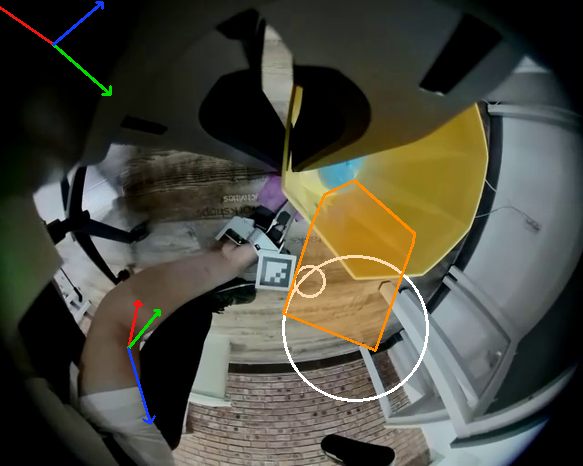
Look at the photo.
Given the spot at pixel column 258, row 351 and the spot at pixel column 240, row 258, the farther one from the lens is the spot at pixel column 258, row 351.
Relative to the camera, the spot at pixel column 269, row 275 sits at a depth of 22.6 centimetres.
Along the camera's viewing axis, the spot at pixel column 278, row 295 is 53.3 centimetres out.
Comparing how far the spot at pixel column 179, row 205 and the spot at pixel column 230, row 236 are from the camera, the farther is the spot at pixel column 179, row 205.
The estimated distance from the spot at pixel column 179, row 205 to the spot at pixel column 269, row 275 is 33.9 centimetres.
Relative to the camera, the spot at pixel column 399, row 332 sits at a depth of 98.3 centimetres.
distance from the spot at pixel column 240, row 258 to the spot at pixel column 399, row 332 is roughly 166.7 centimetres
